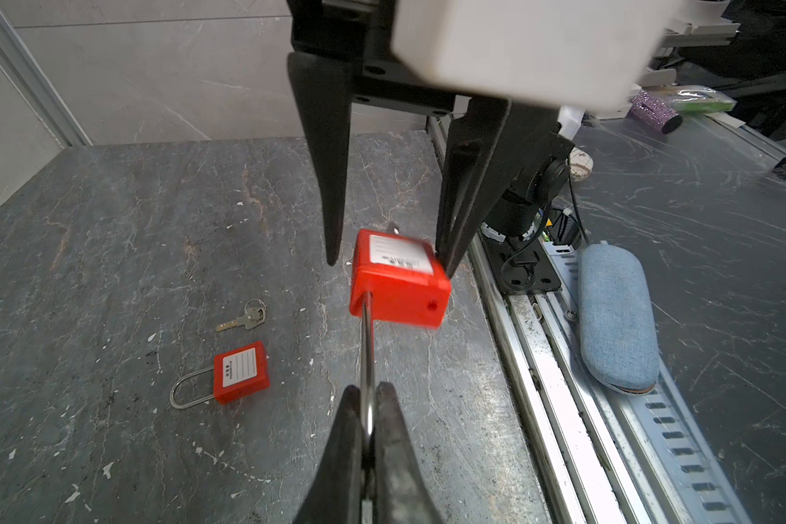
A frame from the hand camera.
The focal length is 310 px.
Guess the length of the blue fabric case @ (617, 323).
15.5 centimeters
Exceeds 2 centimeters in width: the red padlock @ (396, 267)?
Yes
If I drew a straight line from the silver key @ (251, 319) to the blue fabric case @ (617, 323), how long would it be?
37.1 centimeters
From the camera, how far is the silver key @ (251, 319)?
34.7 centimeters
Which has the larger distance to the camera, the red padlock @ (396, 267) or the blue fabric case @ (617, 323)?
The blue fabric case
